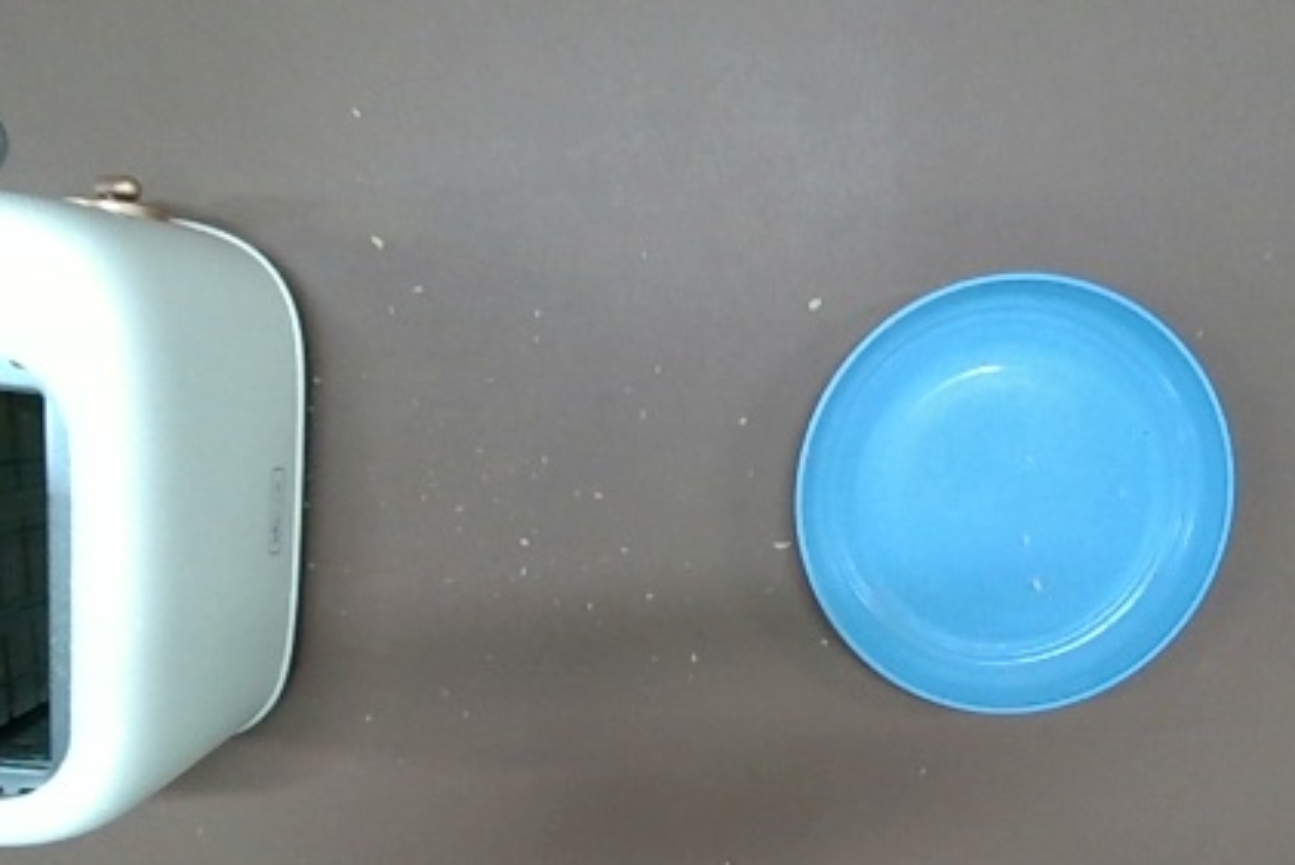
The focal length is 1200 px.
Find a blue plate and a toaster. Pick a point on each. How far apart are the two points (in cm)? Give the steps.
Blue plate: pixel (1019, 454), depth ≈ 54.8 cm
Toaster: pixel (90, 358), depth ≈ 38.0 cm
Gap across the image ≈ 33.6 cm
Depth gap = 54.8 − 38.0 = 16.8 cm
Distance = √(gap across the image² + depth gap²) = √(33.6² + 16.8²) = 37.6 cm
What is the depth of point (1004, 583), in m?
0.56
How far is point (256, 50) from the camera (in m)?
0.51
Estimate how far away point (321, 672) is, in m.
0.57
